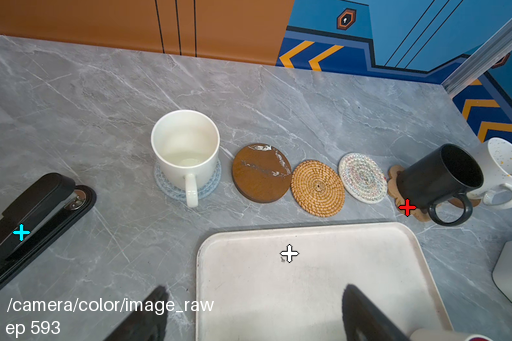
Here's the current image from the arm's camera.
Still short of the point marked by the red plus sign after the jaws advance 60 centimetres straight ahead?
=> No.
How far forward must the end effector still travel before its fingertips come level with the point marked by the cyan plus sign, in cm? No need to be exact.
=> I'd say 14 centimetres.
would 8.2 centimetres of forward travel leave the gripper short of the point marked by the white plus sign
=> Yes.
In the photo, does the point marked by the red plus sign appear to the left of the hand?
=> No.
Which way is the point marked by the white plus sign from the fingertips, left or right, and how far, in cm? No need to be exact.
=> About 5 centimetres right, I think.
